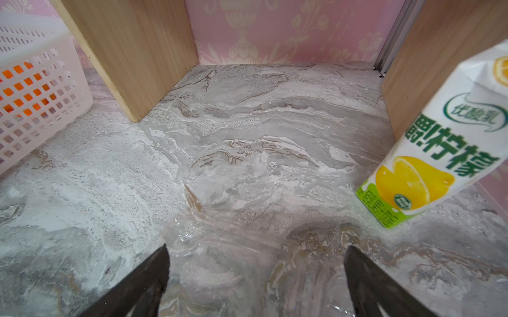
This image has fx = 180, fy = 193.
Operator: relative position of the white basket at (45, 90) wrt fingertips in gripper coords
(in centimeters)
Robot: left by 26.4 centimeters; up by 5.6 centimeters; forward by 16.8 centimeters
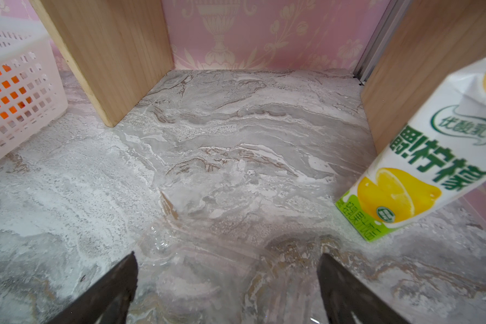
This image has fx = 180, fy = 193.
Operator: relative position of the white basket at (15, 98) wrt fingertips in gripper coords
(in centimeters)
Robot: left by 25.7 centimeters; up by 5.1 centimeters; forward by 16.6 centimeters
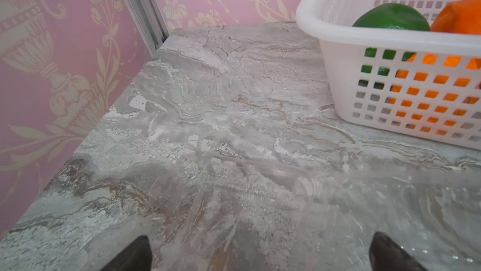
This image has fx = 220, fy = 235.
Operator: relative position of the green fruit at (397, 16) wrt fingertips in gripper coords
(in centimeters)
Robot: right by 12.3 centimeters; up by 7.3 centimeters; forward by 15.6 centimeters
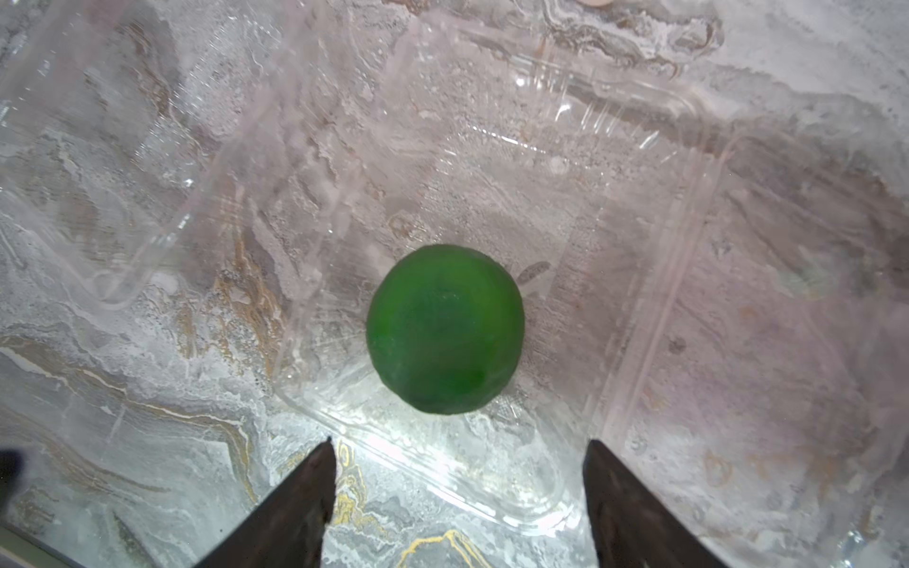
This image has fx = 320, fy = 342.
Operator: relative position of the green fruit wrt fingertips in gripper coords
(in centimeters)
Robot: left by 0.4 centimeters; up by 2.1 centimeters; forward by 4.5 centimeters
